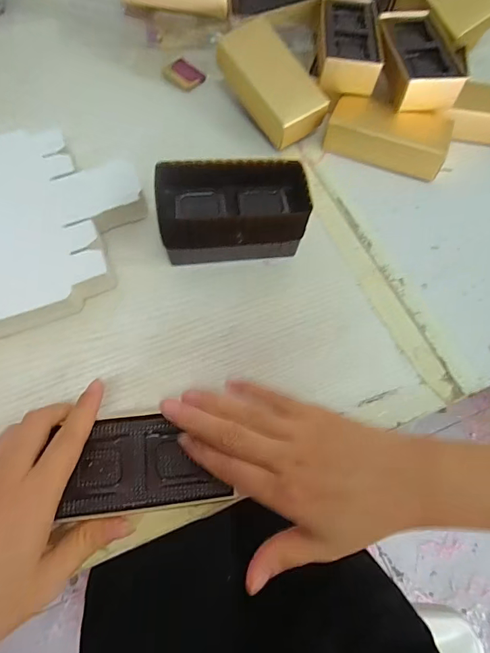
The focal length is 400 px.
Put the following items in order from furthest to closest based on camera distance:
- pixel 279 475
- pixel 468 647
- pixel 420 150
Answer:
1. pixel 468 647
2. pixel 420 150
3. pixel 279 475

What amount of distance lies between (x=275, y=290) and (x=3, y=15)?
19.78 inches

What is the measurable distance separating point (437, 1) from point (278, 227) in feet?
1.16

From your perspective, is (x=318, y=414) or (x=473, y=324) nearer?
(x=318, y=414)

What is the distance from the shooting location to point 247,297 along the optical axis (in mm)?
324

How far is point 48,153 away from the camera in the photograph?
35.5 cm

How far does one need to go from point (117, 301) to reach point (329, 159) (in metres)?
0.25

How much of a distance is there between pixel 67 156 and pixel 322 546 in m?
0.37

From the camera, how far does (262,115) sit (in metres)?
0.39

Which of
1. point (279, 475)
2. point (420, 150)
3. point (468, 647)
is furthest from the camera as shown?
point (468, 647)

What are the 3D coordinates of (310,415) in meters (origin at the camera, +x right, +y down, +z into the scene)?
(0.039, 0.053, 0.236)

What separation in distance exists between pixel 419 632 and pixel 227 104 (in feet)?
2.05

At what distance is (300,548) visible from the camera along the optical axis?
0.738 ft

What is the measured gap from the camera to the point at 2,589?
0.636 feet

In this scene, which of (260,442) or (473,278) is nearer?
(260,442)

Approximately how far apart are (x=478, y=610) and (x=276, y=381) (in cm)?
91.9

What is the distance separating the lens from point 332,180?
38.8cm

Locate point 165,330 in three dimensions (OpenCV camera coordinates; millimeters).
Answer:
(-63, 3, 309)

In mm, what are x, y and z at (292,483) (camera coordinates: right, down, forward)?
(26, 86, 217)

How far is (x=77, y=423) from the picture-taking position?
0.769 feet

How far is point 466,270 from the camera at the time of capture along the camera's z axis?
13.51 inches

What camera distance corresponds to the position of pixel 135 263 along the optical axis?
331 mm

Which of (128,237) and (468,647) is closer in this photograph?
(128,237)
